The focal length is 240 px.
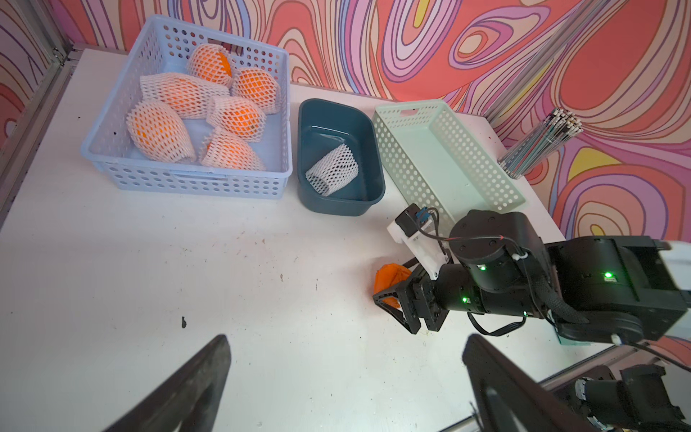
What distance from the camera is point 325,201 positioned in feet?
1.293

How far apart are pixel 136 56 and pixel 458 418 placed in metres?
0.725

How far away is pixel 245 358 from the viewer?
1.018 feet

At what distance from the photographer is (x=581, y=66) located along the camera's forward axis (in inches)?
26.33

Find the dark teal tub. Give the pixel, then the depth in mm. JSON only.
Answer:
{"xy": [337, 106], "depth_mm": 528}

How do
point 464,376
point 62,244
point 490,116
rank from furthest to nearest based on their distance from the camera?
1. point 490,116
2. point 464,376
3. point 62,244

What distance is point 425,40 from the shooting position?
2.136 feet

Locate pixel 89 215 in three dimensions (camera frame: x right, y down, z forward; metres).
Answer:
(-0.353, 0.005, 0.331)

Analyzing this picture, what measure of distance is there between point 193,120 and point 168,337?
0.354 meters

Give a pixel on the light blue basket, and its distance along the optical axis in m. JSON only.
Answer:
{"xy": [186, 181], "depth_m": 0.359}

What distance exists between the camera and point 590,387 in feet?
1.368

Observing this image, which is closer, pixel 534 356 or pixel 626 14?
pixel 534 356

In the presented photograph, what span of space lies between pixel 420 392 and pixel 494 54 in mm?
857

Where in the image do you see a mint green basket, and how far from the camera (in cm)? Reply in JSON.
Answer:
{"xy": [448, 157], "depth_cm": 67.8}

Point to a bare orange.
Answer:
[389, 278]

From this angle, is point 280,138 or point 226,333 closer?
point 226,333

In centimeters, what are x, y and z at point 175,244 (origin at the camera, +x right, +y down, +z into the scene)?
(-24.7, 4.4, 34.9)

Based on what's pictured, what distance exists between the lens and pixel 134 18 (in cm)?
47.8

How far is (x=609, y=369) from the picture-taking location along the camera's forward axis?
0.479m

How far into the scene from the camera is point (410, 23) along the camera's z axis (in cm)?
61.0

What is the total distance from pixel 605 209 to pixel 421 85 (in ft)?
1.928
